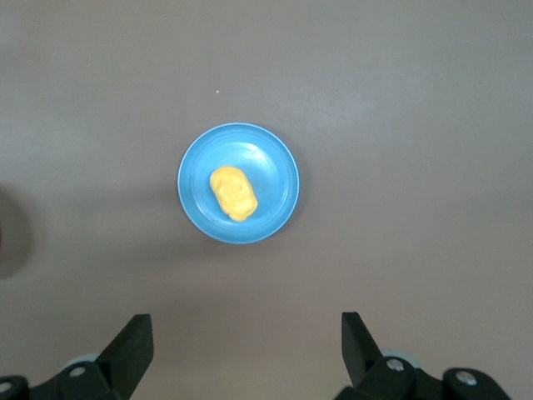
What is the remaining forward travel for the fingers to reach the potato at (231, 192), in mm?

The potato at (231, 192) is 350 millimeters ahead.

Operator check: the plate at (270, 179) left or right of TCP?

Right for the plate at (270, 179).

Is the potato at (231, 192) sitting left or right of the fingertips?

Left, no doubt.

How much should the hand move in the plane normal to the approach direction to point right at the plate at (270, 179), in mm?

To line the gripper up with the plate at (270, 179) in its own frame, it should move 17 millimeters to the right and 52 millimeters up.

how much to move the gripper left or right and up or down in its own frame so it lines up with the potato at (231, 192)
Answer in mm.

You'd move 43 millimeters to the left and 33 millimeters up.

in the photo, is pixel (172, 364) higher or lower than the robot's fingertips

Pixel (172, 364) is lower in the photo.

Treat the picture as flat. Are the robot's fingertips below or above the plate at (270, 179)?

In the picture, the robot's fingertips are below the plate at (270, 179).

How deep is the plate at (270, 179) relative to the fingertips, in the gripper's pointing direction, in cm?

38.2 centimeters in the pointing direction.

